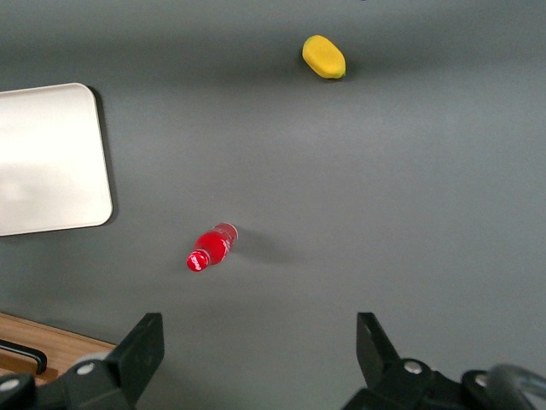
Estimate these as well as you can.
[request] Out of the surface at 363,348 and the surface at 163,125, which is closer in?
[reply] the surface at 363,348
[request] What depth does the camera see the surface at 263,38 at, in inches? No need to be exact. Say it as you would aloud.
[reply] twenty-three inches
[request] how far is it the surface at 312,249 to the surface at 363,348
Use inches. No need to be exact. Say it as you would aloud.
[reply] nineteen inches
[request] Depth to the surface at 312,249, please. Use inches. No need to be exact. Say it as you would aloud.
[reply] twenty-four inches
